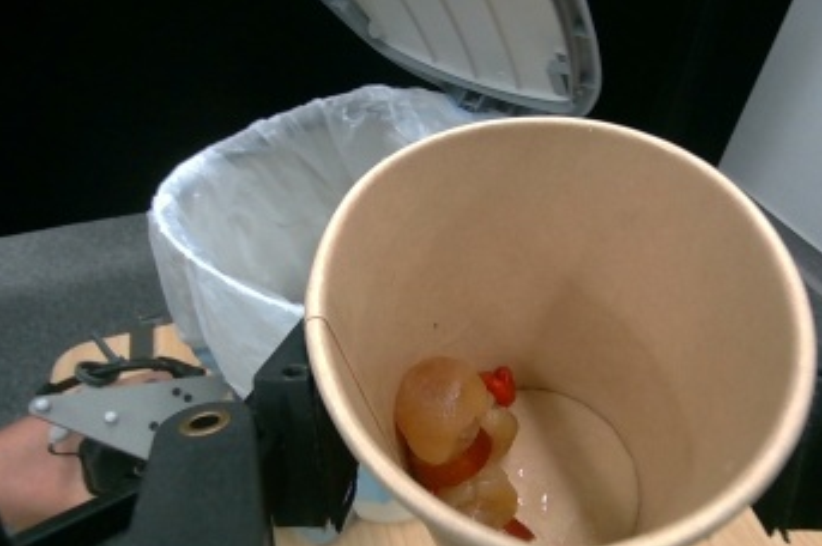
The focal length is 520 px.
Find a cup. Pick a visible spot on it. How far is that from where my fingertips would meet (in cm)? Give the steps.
Where the fingertips would meet: at (526, 324), depth ≈ 11.2 cm
Cup: at (648, 274), depth ≈ 11.1 cm
Forward = object depth − fingertip depth = 11.1 − 11.2 = -0.1 cm
Right of the fingertips ≈ 2.6 cm
Down from the fingertips ≈ -1.1 cm
Distance = √(forward² + right² + down²) = √((-0.1)² + 2.6² + (-1.1)²) = 2.8 cm
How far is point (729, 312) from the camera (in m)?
0.088
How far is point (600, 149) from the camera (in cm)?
9.7
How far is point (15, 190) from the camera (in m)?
1.140
